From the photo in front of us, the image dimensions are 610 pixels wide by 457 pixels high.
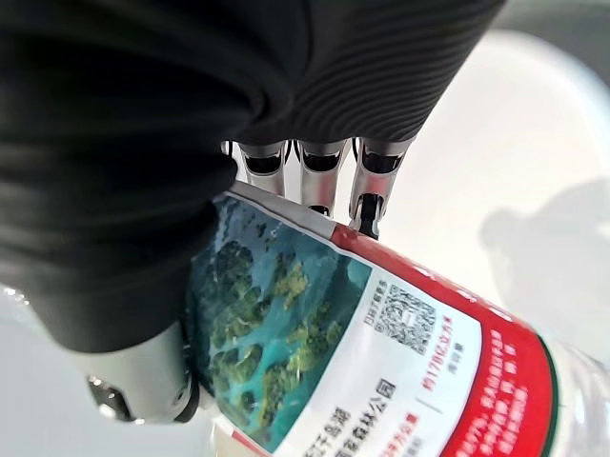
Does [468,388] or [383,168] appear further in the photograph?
[383,168]

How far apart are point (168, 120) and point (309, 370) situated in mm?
59

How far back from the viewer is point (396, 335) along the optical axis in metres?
0.072

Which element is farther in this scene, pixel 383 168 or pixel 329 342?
pixel 383 168

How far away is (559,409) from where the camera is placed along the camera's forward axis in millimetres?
66

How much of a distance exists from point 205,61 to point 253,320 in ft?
0.184

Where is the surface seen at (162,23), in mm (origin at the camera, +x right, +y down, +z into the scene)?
(-16, -25, 34)

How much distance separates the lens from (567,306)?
19.2 cm

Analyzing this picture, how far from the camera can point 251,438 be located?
69 mm

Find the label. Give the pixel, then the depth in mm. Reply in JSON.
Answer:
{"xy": [381, 367], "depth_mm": 69}

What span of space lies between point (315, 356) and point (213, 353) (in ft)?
0.086

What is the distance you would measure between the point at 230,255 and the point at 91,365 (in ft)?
0.125

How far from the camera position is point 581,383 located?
7.0 cm

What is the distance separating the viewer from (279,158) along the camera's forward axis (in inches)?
4.93

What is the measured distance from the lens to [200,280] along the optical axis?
0.249ft

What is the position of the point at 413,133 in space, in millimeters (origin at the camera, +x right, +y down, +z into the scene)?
(35, -32, 87)

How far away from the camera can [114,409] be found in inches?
2.74
